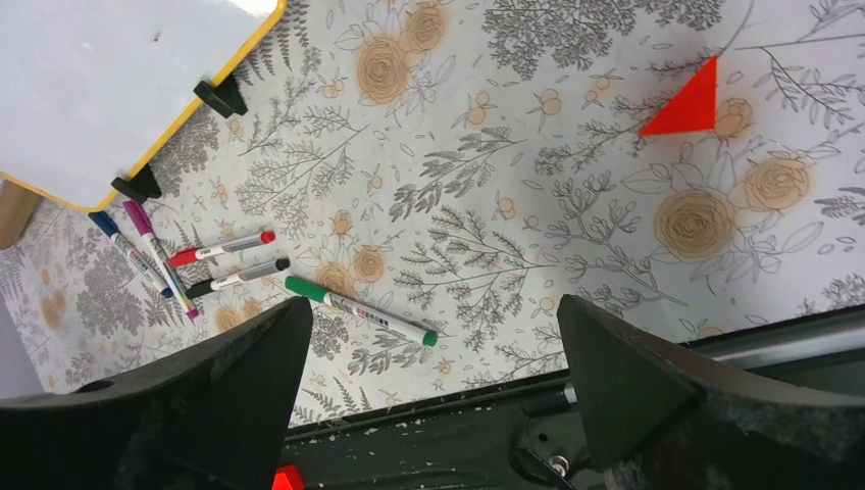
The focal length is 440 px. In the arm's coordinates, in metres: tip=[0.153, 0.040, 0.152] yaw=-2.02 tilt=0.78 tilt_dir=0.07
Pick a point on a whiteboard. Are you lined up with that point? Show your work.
Whiteboard: pixel (106, 60)
Spot straight below the gripper: (539, 231)
Error right in the image ≈ -0.314 m
Error up in the image ≈ 0.119 m
Image right, in the arm's axes = (cos(yaw), sin(yaw)) = (cos(-2.02), sin(-2.02)) = (-0.434, -0.901)
Image up, in the arm's axes = (-sin(yaw), cos(yaw)) = (0.901, -0.434)
Move = error right × image right + error up × image up = -0.314 × (-0.434, -0.901) + 0.119 × (0.901, -0.434) = (0.243, 0.231) m
Goal = tip + move = (0.153, 0.040) + (0.243, 0.231) = (0.396, 0.271) m
Distance to move = √(0.243² + 0.231²) = 0.335 m
Lined up (within 0.02 m)? 0.335 ≥ 0.02, so no
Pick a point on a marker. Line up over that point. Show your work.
Marker: pixel (322, 298)
Spot straight below the gripper: (539, 231)
Error right in the image ≈ -0.174 m
Error up in the image ≈ -0.066 m
Image right, in the arm's axes = (cos(yaw), sin(yaw)) = (cos(-2.02), sin(-2.02)) = (-0.434, -0.901)
Image up, in the arm's axes = (-sin(yaw), cos(yaw)) = (0.901, -0.434)
Move = error right × image right + error up × image up = -0.174 × (-0.434, -0.901) + (-0.066) × (0.901, -0.434) = (0.016, 0.185) m
Goal = tip + move = (0.153, 0.040) + (0.016, 0.185) = (0.169, 0.225) m
Distance to move = √(0.016² + 0.185²) = 0.186 m
Lined up already (within 0.02 m)? 0.186 ≥ 0.02, so no
